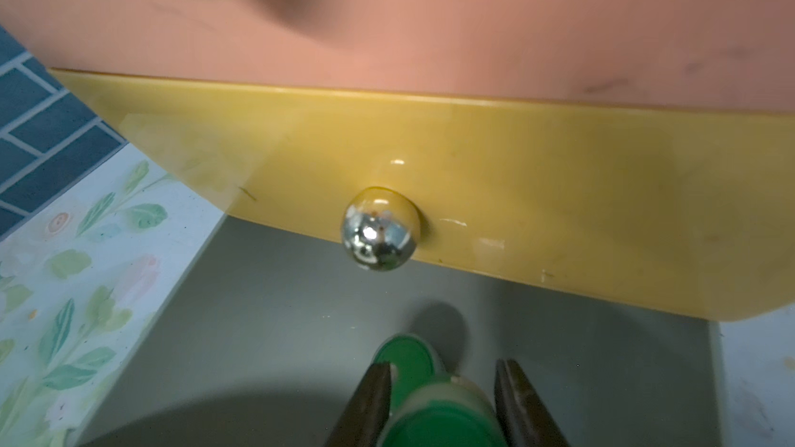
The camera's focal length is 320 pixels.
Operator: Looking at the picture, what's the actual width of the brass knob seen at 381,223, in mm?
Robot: 22 mm
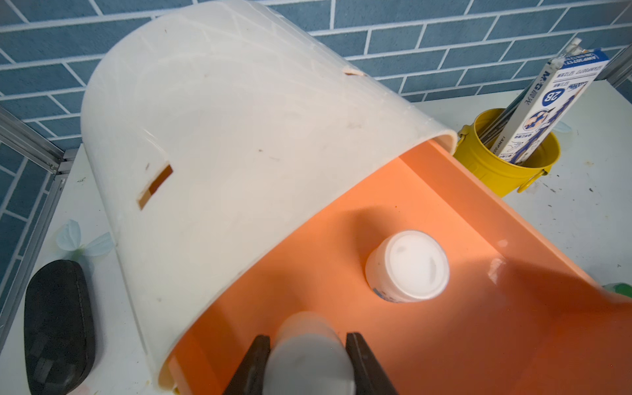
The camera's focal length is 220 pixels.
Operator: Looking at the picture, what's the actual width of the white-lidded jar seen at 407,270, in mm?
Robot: 42 mm
